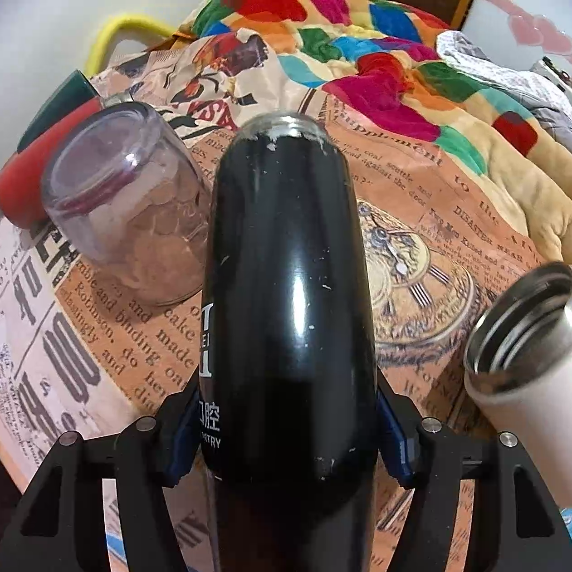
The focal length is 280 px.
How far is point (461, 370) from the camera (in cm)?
13.1
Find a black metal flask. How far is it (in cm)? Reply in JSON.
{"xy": [287, 369], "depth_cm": 7.3}
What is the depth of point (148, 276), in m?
0.114
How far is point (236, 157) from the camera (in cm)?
9.6
